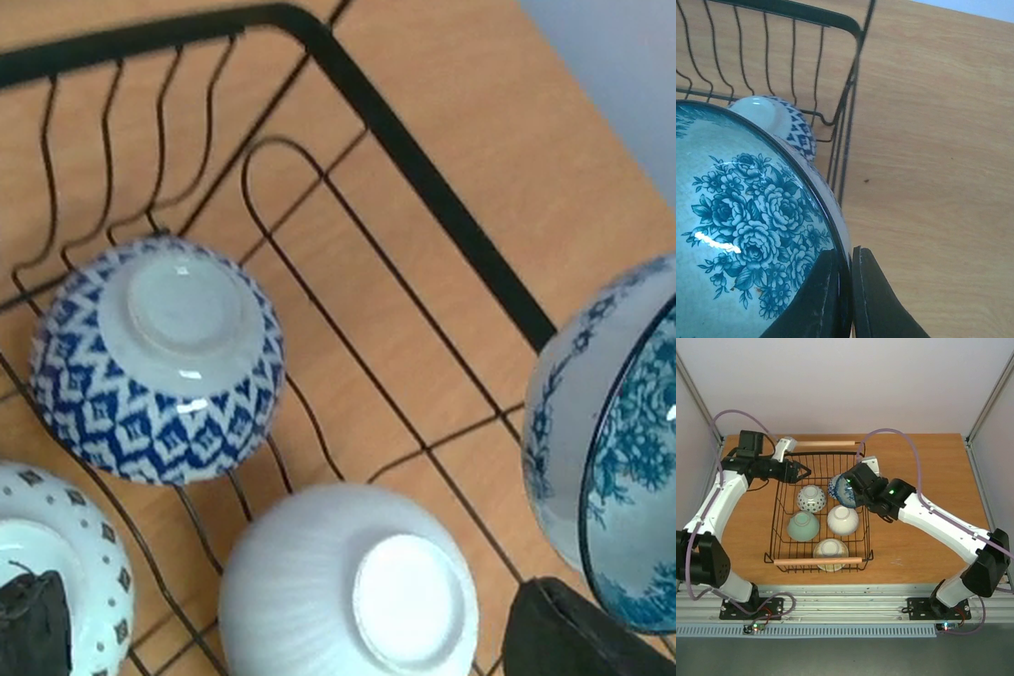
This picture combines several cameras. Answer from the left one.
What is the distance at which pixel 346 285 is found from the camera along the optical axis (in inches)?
17.86

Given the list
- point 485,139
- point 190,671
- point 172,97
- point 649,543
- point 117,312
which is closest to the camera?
point 649,543

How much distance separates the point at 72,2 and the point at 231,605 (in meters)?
0.364

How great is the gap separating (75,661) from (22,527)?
0.049 metres

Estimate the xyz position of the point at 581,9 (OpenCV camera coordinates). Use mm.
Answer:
(239, -323, 732)

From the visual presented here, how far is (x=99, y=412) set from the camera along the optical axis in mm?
275

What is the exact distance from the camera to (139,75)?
0.434m

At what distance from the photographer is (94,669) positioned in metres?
0.235

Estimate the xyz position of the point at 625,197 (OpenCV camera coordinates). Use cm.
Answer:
(26.1, -12.7, 67.8)

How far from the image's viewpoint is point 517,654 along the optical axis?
0.091 meters

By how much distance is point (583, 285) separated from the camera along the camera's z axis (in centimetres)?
58.7

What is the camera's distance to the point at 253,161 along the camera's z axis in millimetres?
454

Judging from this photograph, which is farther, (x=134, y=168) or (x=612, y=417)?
(x=134, y=168)

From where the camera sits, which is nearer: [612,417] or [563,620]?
[563,620]

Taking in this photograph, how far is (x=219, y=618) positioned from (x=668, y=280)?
0.223m

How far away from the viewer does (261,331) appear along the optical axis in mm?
307

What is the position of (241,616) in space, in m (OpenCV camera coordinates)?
(-0.040, 0.115, 0.290)

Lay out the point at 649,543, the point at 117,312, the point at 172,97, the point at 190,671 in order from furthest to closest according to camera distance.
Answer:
the point at 172,97, the point at 190,671, the point at 117,312, the point at 649,543

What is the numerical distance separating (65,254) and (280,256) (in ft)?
0.425

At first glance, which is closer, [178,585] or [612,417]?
[612,417]

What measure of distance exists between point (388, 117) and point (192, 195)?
0.543 ft

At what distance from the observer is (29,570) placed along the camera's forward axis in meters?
0.225

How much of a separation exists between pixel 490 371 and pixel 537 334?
0.201 m
